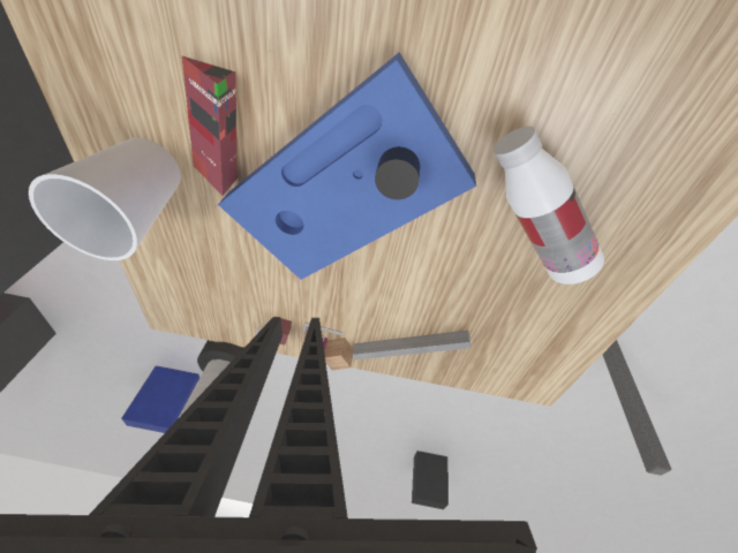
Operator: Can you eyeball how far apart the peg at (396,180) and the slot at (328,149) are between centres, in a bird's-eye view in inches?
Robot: 2.3
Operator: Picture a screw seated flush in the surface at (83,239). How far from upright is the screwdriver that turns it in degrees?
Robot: 82
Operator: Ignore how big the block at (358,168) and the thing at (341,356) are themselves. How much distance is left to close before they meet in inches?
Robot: 5.0
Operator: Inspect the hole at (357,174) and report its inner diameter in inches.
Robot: 0.3
